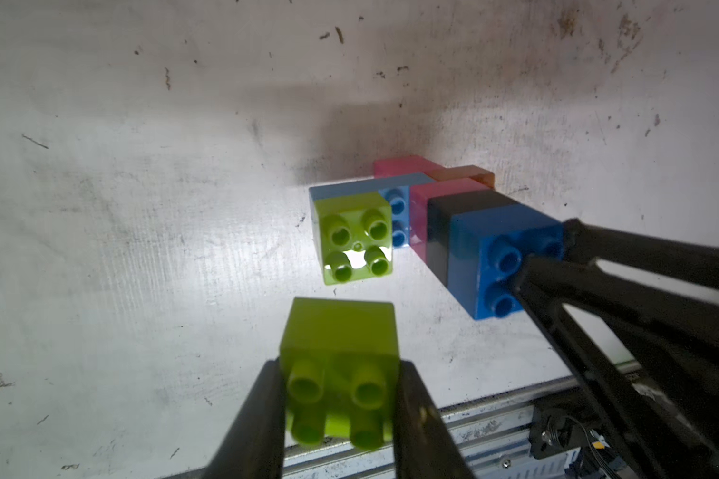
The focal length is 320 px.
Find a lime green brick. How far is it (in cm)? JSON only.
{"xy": [339, 344], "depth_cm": 8.6}
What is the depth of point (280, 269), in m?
0.22
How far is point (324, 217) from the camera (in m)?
0.14
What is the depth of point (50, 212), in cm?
17.7
